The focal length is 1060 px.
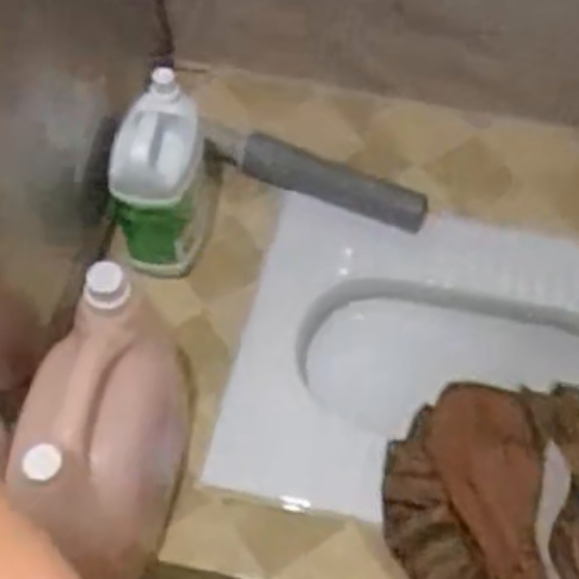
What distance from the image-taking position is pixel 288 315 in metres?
1.354

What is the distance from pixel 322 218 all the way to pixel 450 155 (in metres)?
0.225

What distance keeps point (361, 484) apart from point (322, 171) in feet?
1.295

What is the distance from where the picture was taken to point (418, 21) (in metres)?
1.365

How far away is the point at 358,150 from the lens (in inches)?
58.49

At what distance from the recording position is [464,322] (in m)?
1.324

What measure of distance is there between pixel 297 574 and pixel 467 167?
0.607m

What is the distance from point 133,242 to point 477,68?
0.517 meters

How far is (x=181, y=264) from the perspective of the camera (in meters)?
1.283

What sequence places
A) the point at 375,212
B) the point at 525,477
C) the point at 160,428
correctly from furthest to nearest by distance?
the point at 375,212 > the point at 160,428 > the point at 525,477

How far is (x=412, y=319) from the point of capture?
52.55 inches

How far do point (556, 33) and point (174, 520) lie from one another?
2.488ft

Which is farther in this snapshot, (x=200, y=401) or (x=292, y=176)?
(x=292, y=176)

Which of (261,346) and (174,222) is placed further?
(261,346)

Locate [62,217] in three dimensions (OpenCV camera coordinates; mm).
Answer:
(-264, -85, 1239)

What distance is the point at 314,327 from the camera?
135.1 centimetres

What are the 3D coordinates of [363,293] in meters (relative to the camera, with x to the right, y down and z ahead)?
(0.093, 0.005, 1.339)

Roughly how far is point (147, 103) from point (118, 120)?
0.165 ft

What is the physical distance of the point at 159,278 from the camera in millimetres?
1294

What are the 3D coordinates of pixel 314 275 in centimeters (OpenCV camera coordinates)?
(3.1, -1.9, 134.6)

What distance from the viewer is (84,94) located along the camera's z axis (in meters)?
1.181

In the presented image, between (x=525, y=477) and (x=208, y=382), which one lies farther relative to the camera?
(x=208, y=382)

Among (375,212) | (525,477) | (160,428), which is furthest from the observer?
(375,212)
